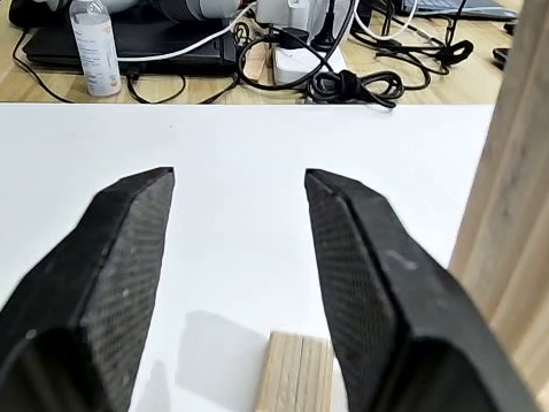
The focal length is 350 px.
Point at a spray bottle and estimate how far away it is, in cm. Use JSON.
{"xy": [94, 21], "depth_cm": 35.4}
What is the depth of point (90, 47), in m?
0.365
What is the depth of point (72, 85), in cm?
42.1
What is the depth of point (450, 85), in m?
0.491
